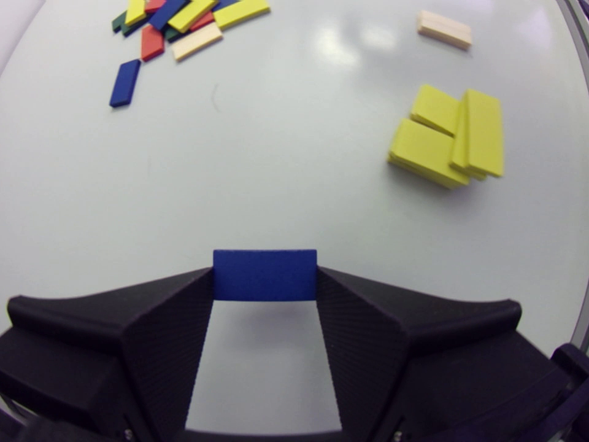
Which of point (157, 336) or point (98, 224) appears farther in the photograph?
point (98, 224)

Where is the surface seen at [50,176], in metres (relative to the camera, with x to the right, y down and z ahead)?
(-0.227, -0.038, 0.184)

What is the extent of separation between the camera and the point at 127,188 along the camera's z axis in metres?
0.168

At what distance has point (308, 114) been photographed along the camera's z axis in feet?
0.509

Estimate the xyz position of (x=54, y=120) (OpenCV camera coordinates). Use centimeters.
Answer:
(-24.1, -10.0, 19.1)

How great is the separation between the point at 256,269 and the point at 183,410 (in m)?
0.080

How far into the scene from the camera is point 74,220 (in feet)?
0.570

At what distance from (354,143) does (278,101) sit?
0.053m

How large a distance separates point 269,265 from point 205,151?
80mm

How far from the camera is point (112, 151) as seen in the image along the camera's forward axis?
0.568 ft

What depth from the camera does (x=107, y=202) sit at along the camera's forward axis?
170mm

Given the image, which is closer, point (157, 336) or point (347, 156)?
point (157, 336)

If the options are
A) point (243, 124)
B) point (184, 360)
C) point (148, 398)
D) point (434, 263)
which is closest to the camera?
point (148, 398)

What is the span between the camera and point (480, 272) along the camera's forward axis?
135 mm

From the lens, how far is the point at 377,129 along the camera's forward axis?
149 mm

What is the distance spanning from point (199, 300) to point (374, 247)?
91 mm

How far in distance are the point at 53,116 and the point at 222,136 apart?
21.3 cm

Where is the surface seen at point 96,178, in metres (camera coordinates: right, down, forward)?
(-0.151, -0.030, 0.173)

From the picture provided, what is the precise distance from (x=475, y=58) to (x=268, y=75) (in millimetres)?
152

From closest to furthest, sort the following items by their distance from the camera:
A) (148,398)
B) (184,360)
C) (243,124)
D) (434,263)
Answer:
(148,398) < (184,360) < (434,263) < (243,124)

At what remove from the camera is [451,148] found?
12.0 centimetres

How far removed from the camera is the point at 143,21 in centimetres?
18.0

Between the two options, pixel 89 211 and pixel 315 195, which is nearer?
pixel 315 195
